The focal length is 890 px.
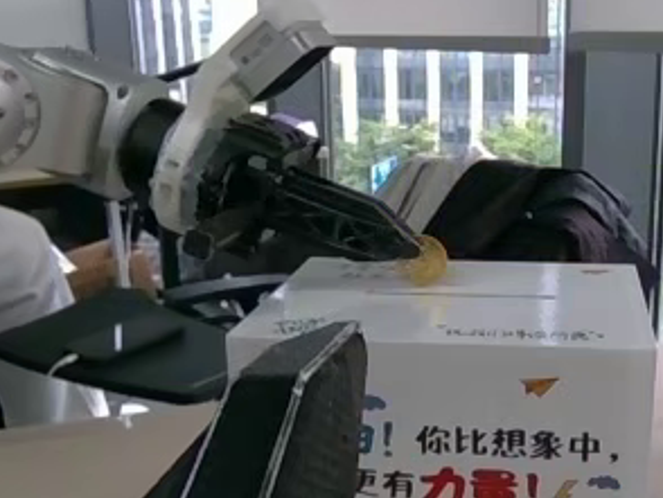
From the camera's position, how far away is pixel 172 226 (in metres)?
0.424

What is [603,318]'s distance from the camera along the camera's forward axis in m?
0.351

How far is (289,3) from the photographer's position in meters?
0.417

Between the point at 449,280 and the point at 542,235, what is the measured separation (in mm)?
590

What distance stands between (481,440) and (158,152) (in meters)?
0.194

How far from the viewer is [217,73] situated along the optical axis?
41.2 centimetres

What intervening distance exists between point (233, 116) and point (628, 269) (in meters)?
0.195

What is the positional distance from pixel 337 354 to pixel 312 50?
34.4 centimetres

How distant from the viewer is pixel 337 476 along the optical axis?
0.281 feet

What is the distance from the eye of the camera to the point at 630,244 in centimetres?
101.7

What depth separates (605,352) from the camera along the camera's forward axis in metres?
0.323

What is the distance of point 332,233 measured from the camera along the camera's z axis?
1.375ft

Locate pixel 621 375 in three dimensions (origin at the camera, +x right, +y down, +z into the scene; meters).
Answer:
(0.109, 0.047, 0.322)

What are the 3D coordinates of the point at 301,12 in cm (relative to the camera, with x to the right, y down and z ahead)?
(-1.3, -10.8, 41.5)

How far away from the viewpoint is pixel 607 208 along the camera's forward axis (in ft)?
3.247

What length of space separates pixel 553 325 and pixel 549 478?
0.060m

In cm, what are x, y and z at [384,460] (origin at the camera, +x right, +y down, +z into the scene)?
(2.1, 8.3, 34.9)

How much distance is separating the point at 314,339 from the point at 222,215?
13.06 inches
